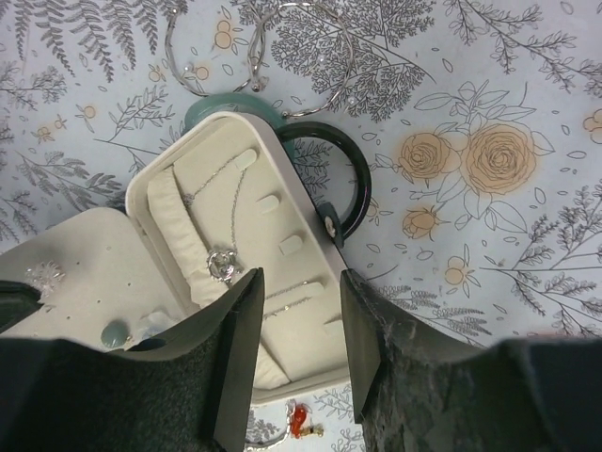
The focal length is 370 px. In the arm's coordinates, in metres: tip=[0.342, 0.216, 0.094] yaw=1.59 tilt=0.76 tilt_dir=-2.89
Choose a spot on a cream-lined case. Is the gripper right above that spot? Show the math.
Cream-lined case: pixel (230, 162)
Where the gripper would land: (320, 256)
Gap right in the image: about -0.053 m
Gap up in the image: about 0.048 m
Image right, in the arm's axes = (cos(yaw), sin(yaw)) = (cos(1.59), sin(1.59)) = (-0.019, 1.000)
Image up, in the arm's axes = (-sin(yaw), cos(yaw)) = (-1.000, -0.019)
Move = gap right * image right + gap up * image up = -0.053 * (-0.019, 1.000) + 0.048 * (-1.000, -0.019) = (-0.047, -0.054) m
New position = tip + move = (0.342, 0.216) + (-0.047, -0.054) = (0.295, 0.162) m
Distance to move = sqrt((-0.047)^2 + (-0.054)^2) = 0.072 m
Lined up (within 0.02 m)? 0.072 >= 0.02, so no
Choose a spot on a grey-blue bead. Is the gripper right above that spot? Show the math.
Grey-blue bead: pixel (116, 333)
Where the gripper would land: (320, 256)
Gap right in the image: about -0.124 m
Gap up in the image: about -0.053 m
Image right, in the arm's axes = (cos(yaw), sin(yaw)) = (cos(1.59), sin(1.59)) = (-0.019, 1.000)
Image up, in the arm's axes = (-sin(yaw), cos(yaw)) = (-1.000, -0.019)
Move = gap right * image right + gap up * image up = -0.124 * (-0.019, 1.000) + (-0.053) * (-1.000, -0.019) = (0.055, -0.123) m
New position = tip + move = (0.342, 0.216) + (0.055, -0.123) = (0.397, 0.093) m
Distance to move = sqrt(0.055^2 + (-0.123)^2) = 0.135 m
Lined up (within 0.02 m)? 0.135 >= 0.02, so no
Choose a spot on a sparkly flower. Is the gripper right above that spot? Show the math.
Sparkly flower: pixel (44, 277)
Where the gripper would land: (320, 256)
Gap right in the image: about -0.164 m
Gap up in the image: about -0.018 m
Image right, in the arm's axes = (cos(yaw), sin(yaw)) = (cos(1.59), sin(1.59)) = (-0.019, 1.000)
Image up, in the arm's axes = (-sin(yaw), cos(yaw)) = (-1.000, -0.019)
Move = gap right * image right + gap up * image up = -0.164 * (-0.019, 1.000) + (-0.018) * (-1.000, -0.019) = (0.021, -0.164) m
New position = tip + move = (0.342, 0.216) + (0.021, -0.164) = (0.363, 0.052) m
Distance to move = sqrt(0.021^2 + (-0.164)^2) = 0.165 m
Lined up (within 0.02 m)? 0.165 >= 0.02, so no
